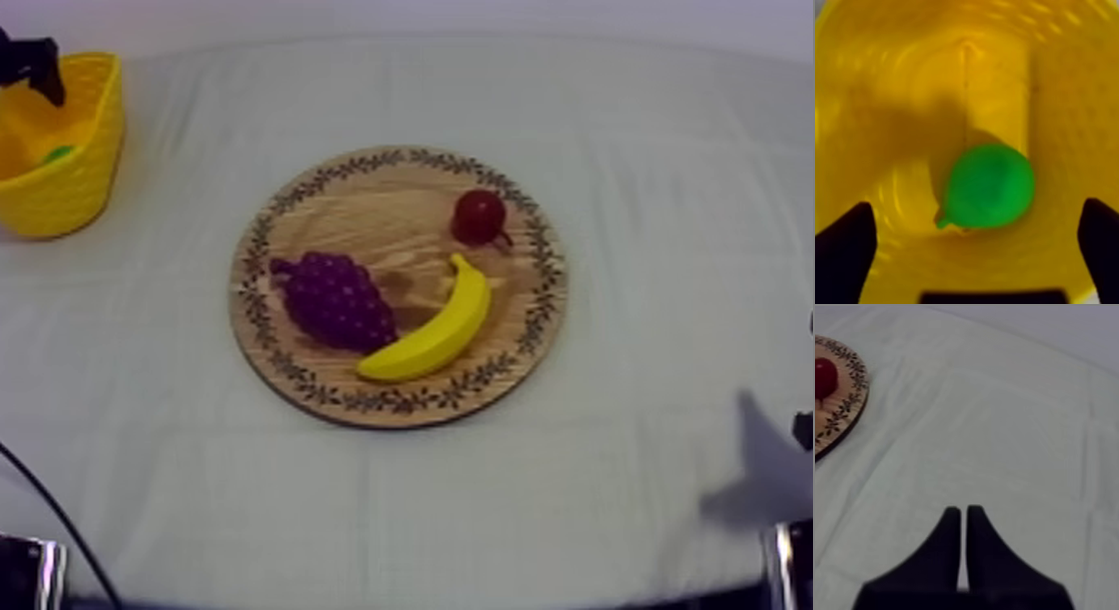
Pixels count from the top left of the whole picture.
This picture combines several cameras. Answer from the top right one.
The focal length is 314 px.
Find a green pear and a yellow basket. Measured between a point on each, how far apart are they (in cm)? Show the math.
Green pear: at (986, 186), depth: about 26.7 cm
Yellow basket: at (848, 97), depth: about 20.0 cm
Gap across the image: about 11.7 cm
Depth gap = 26.7 - 20.0 = 6.7 cm
Total distance = sqrt(gap across the image^2 + depth gap^2) = sqrt(11.7^2 + 6.7^2) = 13.5 cm
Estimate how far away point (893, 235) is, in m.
0.273
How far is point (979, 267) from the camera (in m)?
0.249
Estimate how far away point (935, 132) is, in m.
0.272
